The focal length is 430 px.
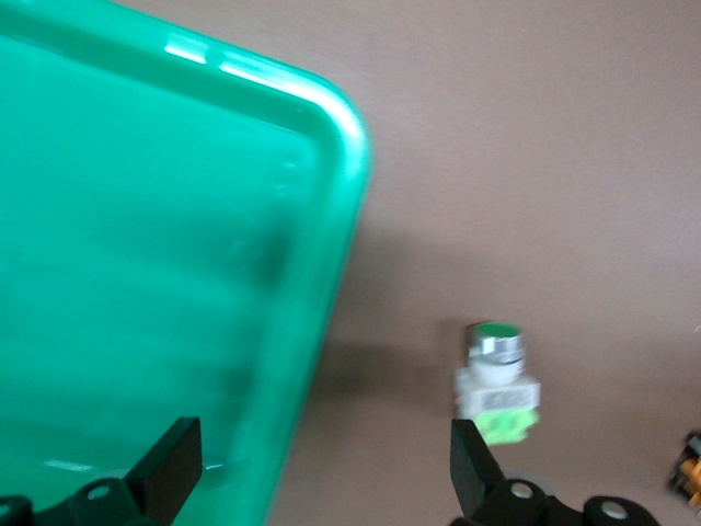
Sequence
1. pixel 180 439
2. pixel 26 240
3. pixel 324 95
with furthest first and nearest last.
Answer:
pixel 26 240 → pixel 324 95 → pixel 180 439

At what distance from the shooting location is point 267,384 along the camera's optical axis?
224 millimetres

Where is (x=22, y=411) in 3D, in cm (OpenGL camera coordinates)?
(-18.0, -7.8, -22.9)

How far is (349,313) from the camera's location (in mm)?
237

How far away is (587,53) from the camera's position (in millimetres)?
218

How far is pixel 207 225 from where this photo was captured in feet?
0.714

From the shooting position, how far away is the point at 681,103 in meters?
0.228

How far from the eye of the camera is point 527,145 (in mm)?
225

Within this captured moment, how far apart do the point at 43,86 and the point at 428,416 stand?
0.265 meters

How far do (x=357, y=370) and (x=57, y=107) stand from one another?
201mm

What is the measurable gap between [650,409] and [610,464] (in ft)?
0.146

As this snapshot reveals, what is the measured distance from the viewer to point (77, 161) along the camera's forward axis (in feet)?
0.671

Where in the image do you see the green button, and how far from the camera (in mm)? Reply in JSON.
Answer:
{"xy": [498, 378], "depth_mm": 229}

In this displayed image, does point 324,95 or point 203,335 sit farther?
point 203,335

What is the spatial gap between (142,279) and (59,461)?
0.118m

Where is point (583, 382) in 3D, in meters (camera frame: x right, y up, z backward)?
(0.143, -0.072, -0.263)

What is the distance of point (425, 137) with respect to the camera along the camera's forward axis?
21.9 centimetres
